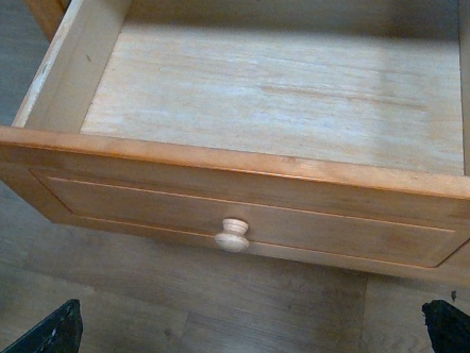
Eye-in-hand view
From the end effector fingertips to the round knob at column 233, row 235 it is 19.2 cm.
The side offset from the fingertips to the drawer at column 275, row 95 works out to 4.9 cm right.
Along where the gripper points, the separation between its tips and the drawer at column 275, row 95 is 31.1 cm.
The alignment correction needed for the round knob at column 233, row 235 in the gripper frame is 0.6 cm right and 8.8 cm down.
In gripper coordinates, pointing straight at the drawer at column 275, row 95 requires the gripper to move down.
